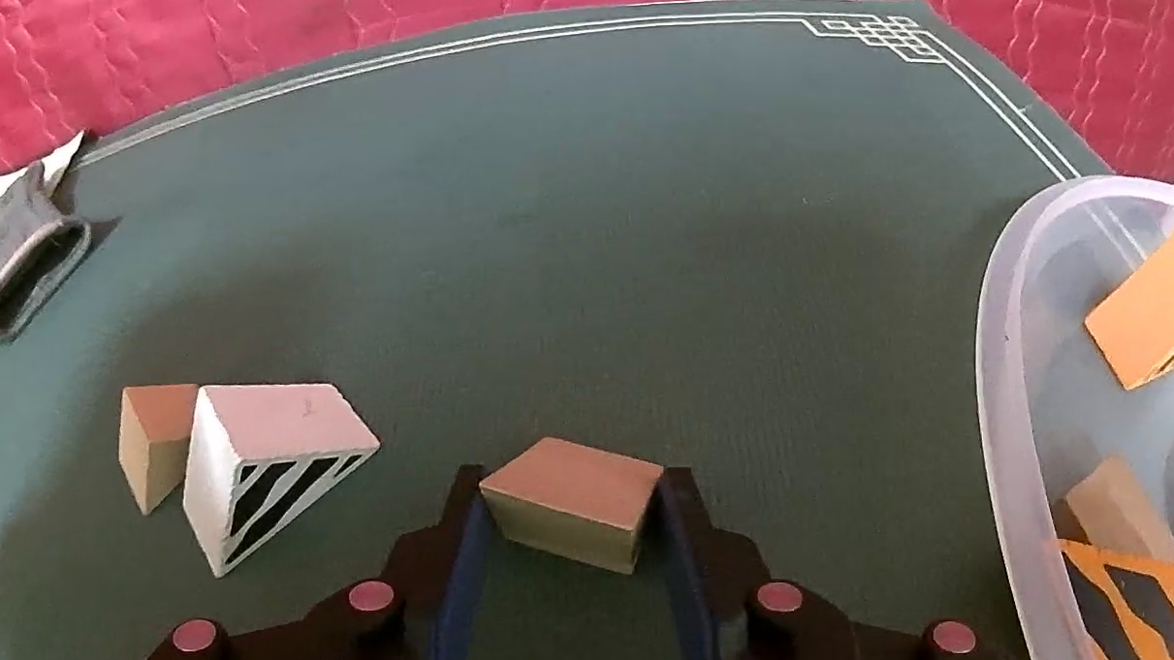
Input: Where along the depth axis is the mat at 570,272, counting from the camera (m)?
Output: 0.182 meters
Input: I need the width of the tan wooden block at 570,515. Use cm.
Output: 3.2 centimeters
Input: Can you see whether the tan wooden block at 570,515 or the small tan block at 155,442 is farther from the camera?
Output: The small tan block
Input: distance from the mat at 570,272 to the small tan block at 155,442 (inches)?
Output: 5.2 inches
